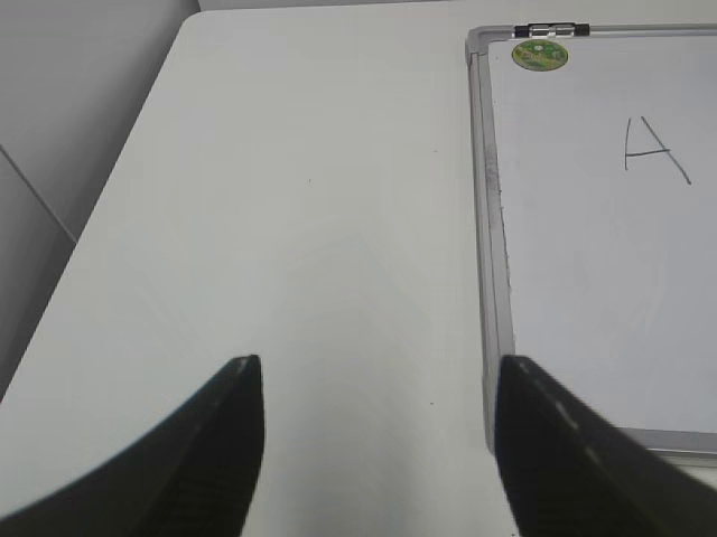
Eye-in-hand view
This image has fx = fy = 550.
Checking: how far is the white table at column 301, row 224 from my camera right now? Give it in mm. Use a full sentence.
=> Relative to the camera, the white table at column 301, row 224 sits at a depth of 445 mm.
Which lies at a shorter distance from the camera: the spot at pixel column 354, row 282 or the spot at pixel column 67, row 124? Use a full sentence.
=> Of the spot at pixel column 67, row 124 and the spot at pixel column 354, row 282, the one nearer the lens is the spot at pixel column 354, row 282.
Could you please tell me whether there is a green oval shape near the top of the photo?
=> Yes, there is.
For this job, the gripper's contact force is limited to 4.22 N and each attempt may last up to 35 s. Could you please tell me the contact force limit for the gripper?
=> 4.22 N
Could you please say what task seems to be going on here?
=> The gripper seems to be working with a whiteboard that has a letter A on it, perhaps to write on it or wipe it.
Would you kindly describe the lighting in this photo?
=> Bright and fairly even.
